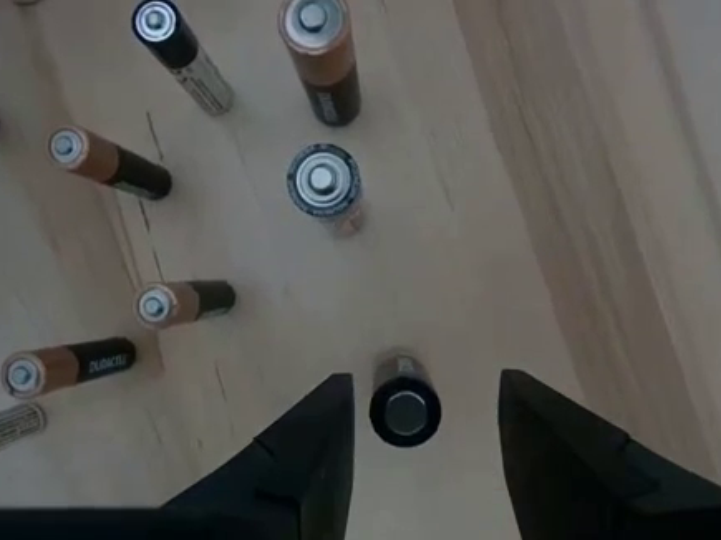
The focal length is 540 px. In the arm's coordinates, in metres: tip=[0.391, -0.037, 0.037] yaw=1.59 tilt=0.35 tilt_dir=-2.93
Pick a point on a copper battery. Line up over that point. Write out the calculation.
Copper battery: at (85, 154)
Going straight down, the gripper lands at: (415, 394)
Offset right in the picture ≈ -0.068 m
Offset up in the picture ≈ 0.048 m
Picture right, in the arm's axes = (cos(yaw), sin(yaw)) = (cos(1.59), sin(1.59)) = (-0.019, 1.000)
Picture up, in the arm's axes = (-sin(yaw), cos(yaw)) = (-1.000, -0.019)
Move = offset right · picture right + offset up · picture up = -0.068 · (-0.019, 1.000) + 0.048 · (-1.000, -0.019) = (-0.047, -0.069) m
Target = tip + move = (0.391, -0.037) + (-0.047, -0.069) = (0.344, -0.106) m
Distance to move = √((-0.047)² + (-0.069)²) = 0.083 m
Lined up already (within 0.02 m)? 0.083 ≥ 0.02, so no
